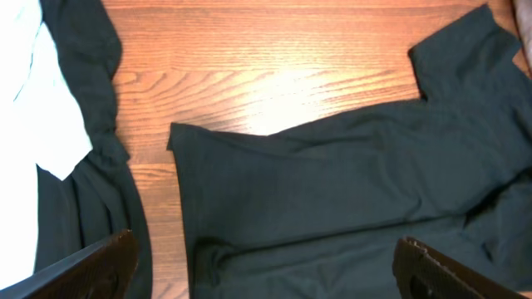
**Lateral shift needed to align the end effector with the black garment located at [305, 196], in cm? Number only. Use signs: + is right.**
+5.5

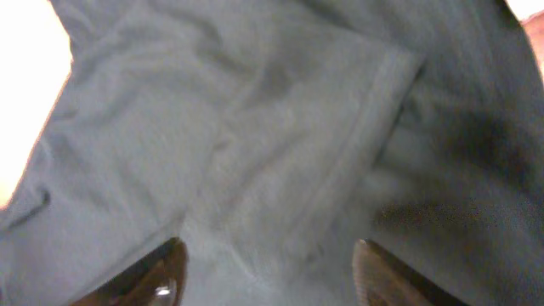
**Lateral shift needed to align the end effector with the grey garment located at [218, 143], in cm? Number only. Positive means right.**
-3.8

